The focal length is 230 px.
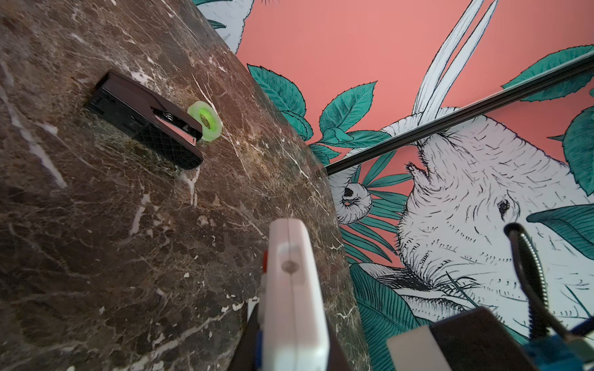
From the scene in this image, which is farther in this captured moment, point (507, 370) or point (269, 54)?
point (269, 54)

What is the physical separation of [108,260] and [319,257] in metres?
0.443

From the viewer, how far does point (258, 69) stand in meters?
0.569

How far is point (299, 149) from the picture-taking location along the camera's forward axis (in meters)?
0.689

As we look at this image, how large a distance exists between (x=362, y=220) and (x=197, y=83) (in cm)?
71.6

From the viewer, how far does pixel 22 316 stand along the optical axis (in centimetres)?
11.8

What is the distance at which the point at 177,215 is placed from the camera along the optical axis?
0.748ft

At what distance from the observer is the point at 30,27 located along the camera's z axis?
6.37 inches

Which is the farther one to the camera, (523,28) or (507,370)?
(523,28)

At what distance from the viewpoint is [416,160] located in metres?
0.854

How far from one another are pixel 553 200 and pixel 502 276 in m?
0.235

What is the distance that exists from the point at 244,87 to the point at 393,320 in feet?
2.463

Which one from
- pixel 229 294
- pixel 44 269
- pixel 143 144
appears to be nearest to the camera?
pixel 44 269

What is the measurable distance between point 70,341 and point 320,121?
0.729 m

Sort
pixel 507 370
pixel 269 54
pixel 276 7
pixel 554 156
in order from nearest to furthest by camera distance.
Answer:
pixel 507 370 → pixel 276 7 → pixel 269 54 → pixel 554 156

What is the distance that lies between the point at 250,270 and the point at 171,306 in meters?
0.120

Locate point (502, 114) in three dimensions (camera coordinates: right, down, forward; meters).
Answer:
(0.674, -0.218, 0.778)

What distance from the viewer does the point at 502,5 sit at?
555 mm

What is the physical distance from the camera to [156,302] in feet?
0.604

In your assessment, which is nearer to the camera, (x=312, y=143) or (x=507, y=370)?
(x=507, y=370)

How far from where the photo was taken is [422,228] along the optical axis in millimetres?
768

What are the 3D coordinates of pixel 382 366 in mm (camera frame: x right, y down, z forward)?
(253, 503, 688)

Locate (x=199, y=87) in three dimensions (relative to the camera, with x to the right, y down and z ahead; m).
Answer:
(-0.146, -0.137, 0.330)
